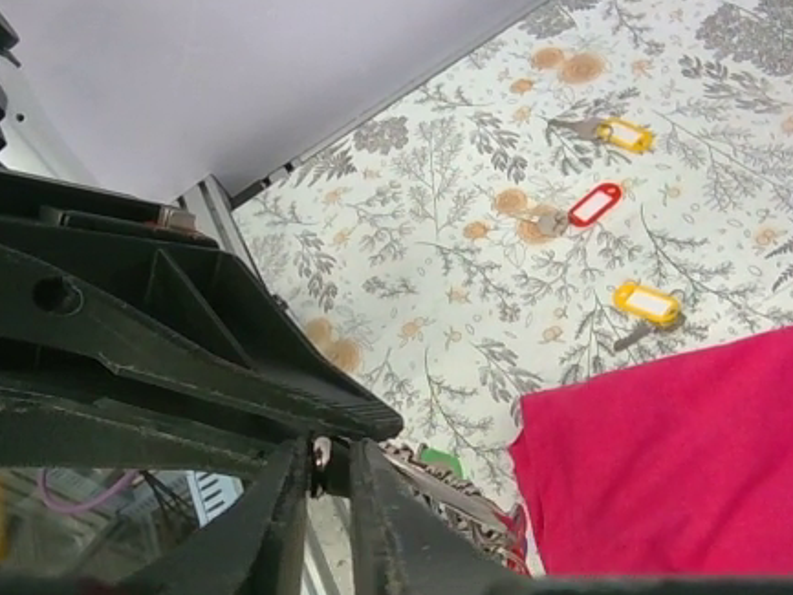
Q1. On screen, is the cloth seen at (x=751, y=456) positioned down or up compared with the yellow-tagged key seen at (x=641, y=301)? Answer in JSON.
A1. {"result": "down"}

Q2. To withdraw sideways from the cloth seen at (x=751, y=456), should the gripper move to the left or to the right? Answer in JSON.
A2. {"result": "left"}

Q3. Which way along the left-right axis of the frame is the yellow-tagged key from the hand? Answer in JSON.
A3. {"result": "right"}

